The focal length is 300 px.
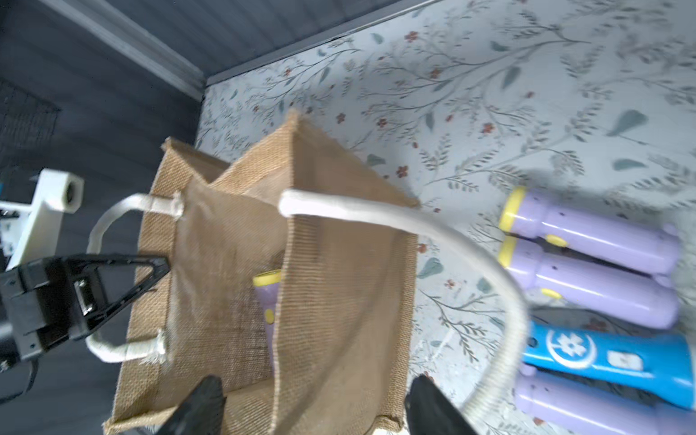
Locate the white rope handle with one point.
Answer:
(485, 254)

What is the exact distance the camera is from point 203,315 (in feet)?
0.981

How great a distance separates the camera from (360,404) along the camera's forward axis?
0.250 metres

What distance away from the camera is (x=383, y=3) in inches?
20.49

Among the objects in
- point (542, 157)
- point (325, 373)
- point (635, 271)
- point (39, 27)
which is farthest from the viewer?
point (39, 27)

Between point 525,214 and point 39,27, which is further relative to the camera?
point 39,27

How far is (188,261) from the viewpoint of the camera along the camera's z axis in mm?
293

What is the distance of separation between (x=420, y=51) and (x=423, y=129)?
4.48 inches

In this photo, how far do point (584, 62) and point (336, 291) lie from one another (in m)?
0.354

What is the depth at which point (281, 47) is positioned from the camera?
0.637m

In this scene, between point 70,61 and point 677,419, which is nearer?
point 677,419

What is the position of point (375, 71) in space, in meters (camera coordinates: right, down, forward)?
(0.039, -0.211, 0.480)

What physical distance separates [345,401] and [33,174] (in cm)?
30.2

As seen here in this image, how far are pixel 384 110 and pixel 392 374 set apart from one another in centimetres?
33.1

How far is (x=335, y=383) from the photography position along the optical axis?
0.207 metres

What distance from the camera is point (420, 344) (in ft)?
1.185

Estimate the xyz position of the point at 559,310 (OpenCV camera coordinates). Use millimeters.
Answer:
(201, 83, 313)

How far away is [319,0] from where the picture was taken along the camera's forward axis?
524 millimetres
